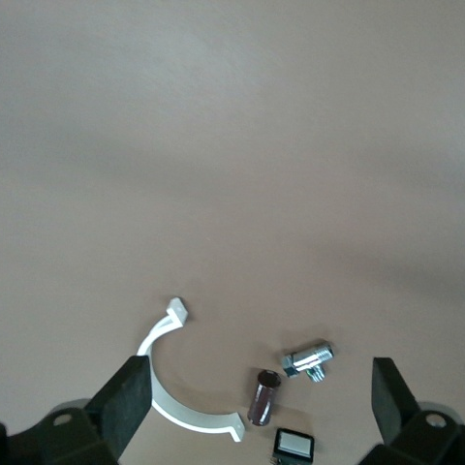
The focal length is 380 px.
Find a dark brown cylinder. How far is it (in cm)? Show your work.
Pixel: (259, 414)
Endpoints: (257, 424), (271, 371)
Size in pixels = √((271 − 257)² + (424 − 371)²) = 55 px
Actual size ≈ 6.6 cm
Distance from the camera = focal length × actual size / size in pixels = 380 × 6.6 / 55 = 45.6 cm
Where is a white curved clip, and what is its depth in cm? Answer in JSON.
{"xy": [195, 420], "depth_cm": 47.4}
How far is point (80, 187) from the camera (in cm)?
40.5
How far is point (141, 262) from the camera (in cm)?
42.6
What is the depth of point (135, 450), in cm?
52.1
